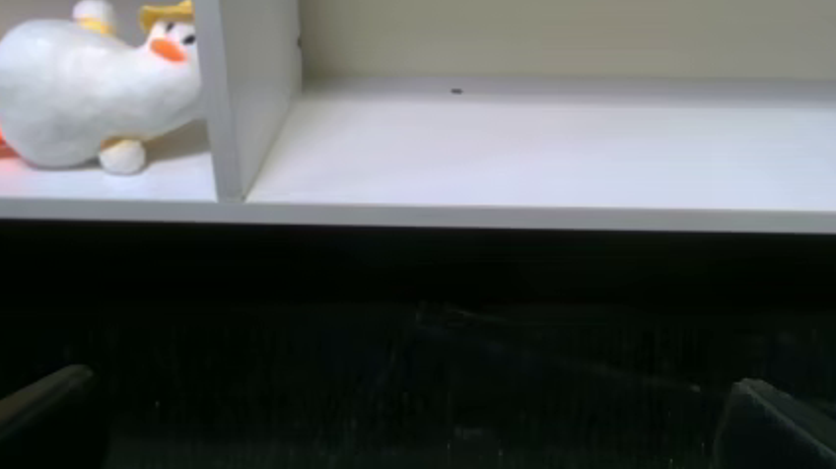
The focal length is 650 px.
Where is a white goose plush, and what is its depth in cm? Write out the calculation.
Location: (89, 93)
Endpoints: (46, 20), (46, 166)
Size in the image = 166 - 20 = 146 px
Real size ~ 7.4 cm
Depth = focal length * real size / size in the image = 650 * 7.4 / 146 = 32.9 cm
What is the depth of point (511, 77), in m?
0.475
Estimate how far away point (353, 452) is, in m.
0.294
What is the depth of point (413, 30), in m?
0.460
